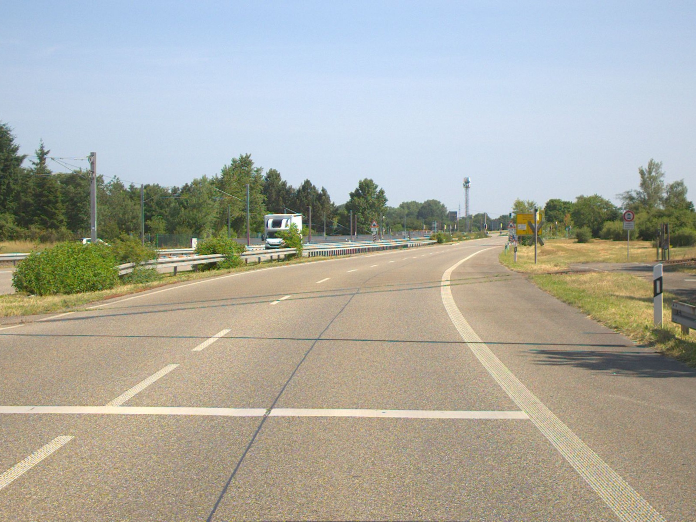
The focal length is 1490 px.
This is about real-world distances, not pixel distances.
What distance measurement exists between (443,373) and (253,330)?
699 centimetres

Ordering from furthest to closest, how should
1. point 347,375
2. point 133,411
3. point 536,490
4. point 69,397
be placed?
1. point 347,375
2. point 69,397
3. point 133,411
4. point 536,490

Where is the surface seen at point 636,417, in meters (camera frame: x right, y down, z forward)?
(2.41, 1.30, 12.43)

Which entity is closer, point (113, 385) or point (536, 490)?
point (536, 490)

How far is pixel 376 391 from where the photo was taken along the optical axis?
14282 millimetres

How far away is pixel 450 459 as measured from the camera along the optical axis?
1018 cm

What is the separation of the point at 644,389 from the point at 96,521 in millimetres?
8002

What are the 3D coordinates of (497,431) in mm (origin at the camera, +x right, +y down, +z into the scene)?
(1167, 1323, 11645)

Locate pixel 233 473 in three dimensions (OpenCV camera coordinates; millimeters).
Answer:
(-726, 1342, 9479)

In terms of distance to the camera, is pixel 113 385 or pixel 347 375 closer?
pixel 113 385

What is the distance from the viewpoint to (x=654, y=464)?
395 inches

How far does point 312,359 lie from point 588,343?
462 centimetres

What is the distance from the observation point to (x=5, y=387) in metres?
14.4

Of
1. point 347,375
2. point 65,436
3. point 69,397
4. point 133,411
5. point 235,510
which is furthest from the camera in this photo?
point 347,375

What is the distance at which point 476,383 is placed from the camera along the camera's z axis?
1518 cm

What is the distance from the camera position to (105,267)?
3916 cm

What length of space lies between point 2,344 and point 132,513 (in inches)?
480

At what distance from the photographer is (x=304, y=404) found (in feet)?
43.5

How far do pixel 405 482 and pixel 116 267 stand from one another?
31.4m

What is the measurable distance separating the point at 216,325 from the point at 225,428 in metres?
12.6

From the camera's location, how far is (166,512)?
8.12 m

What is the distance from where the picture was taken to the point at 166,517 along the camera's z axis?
8.07m

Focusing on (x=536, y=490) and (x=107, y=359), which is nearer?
(x=536, y=490)
